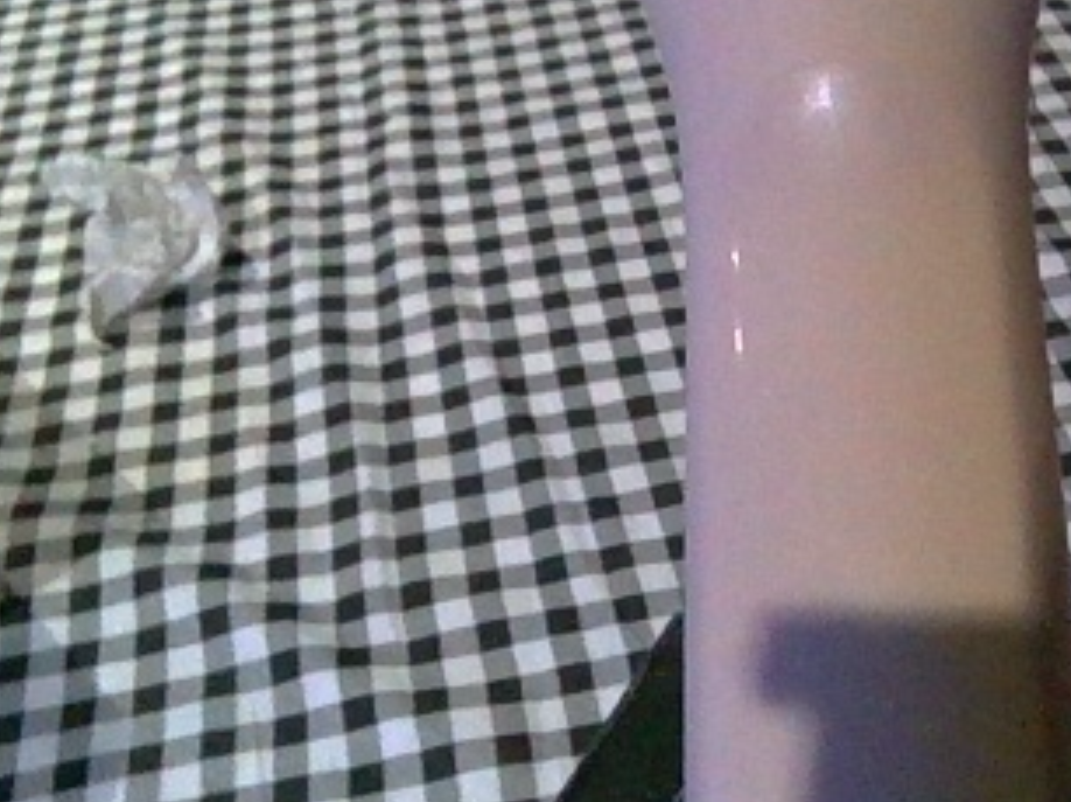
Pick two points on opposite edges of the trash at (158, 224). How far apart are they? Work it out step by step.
Physical span ≈ 5.2 cm
Endpoints: (84, 249), (214, 206)
Span in pixels = √((214 - 84)² + (249 - 206)²) = 137 px
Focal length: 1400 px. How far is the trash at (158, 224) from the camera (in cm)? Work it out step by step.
Depth = focal length × physical span / span in pixels = 1400 × 5.2 / 137 = 53.1 cm
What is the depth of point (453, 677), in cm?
41.5
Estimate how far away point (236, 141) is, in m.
0.621
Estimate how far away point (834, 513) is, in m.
0.077
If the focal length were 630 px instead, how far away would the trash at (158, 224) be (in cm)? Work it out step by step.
Depth = focal length × physical span / span in pixels = 630 × 5.2 / 137 = 23.9 cm
